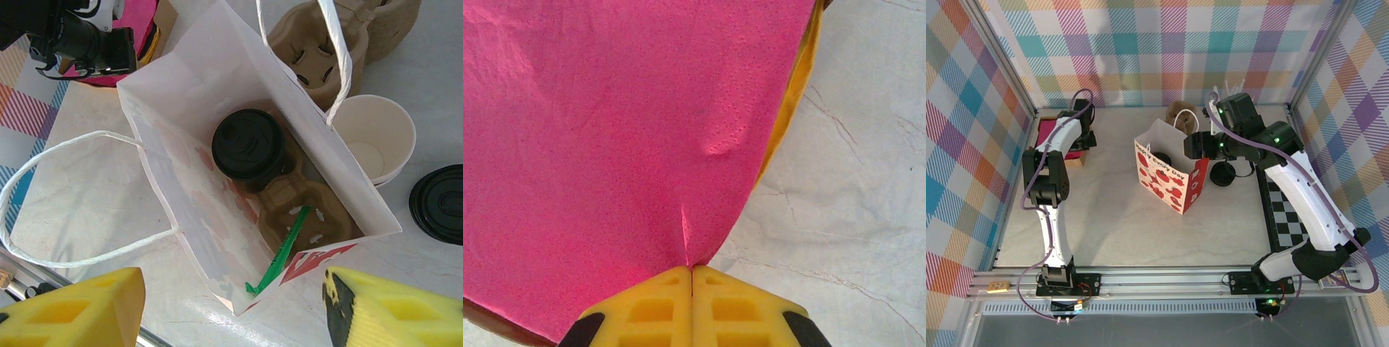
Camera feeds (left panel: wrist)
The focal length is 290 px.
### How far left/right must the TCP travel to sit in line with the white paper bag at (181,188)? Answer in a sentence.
It comes to 1.7 inches left.

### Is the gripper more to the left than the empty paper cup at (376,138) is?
yep

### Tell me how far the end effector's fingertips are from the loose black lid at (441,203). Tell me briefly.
About 13.6 inches from the loose black lid at (441,203).

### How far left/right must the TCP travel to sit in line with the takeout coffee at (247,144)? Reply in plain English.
0.8 inches right to line up with the takeout coffee at (247,144).

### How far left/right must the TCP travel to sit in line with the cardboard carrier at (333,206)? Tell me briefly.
For the cardboard carrier at (333,206): 5.2 inches right.

